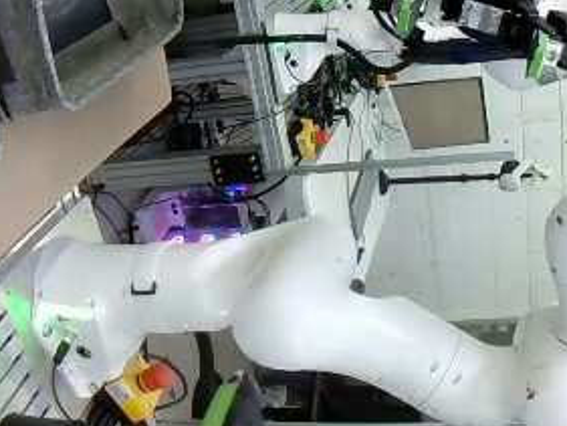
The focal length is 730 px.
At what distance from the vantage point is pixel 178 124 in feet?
8.273

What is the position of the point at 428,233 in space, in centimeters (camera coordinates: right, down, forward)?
(76.4, 10.8, 381.5)

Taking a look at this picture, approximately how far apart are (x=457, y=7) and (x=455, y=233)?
11.036 ft

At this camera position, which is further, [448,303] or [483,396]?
[448,303]

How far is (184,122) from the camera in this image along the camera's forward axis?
2520 mm

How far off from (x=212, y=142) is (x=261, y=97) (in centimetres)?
66.2

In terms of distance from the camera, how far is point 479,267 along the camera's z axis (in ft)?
12.609

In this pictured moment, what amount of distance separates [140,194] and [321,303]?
1.955 m

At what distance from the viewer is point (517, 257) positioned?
3.758 m

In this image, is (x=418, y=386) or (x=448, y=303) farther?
(x=448, y=303)

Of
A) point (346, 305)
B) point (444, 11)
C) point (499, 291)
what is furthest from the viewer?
point (499, 291)

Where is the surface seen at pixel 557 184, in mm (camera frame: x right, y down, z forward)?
(1378, -143, 3512)

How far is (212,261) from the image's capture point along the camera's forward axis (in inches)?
34.14

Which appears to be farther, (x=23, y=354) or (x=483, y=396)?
(x=23, y=354)

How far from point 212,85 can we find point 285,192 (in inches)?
20.08

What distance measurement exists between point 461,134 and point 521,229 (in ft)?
3.628

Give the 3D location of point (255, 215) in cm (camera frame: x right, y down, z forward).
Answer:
(-9.7, 0.7, 249.1)

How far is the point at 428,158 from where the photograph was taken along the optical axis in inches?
124.86

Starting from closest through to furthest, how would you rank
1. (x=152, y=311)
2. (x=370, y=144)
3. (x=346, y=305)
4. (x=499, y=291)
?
(x=346, y=305) < (x=152, y=311) < (x=370, y=144) < (x=499, y=291)

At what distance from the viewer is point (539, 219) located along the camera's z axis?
3617mm

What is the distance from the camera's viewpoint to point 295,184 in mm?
2051

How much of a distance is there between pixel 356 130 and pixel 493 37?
2038 millimetres

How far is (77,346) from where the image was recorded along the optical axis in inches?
36.27
